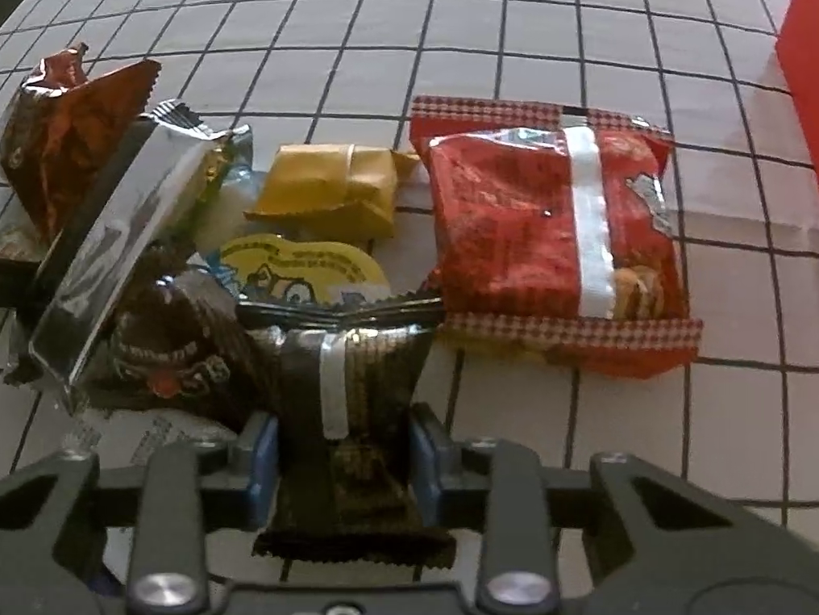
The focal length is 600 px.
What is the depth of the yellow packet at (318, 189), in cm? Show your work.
Actual size: about 4.6 cm
Opposite edges: (264, 183), (394, 199)
Size in the image = sqrt((394 - 264)^2 + (199 - 183)^2) = 131 px
Depth = focal length * actual size / size in the image = 600 * 4.6 / 131 = 21.1 cm
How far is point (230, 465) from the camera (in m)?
0.098
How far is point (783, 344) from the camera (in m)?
0.164
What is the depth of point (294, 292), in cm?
19.0
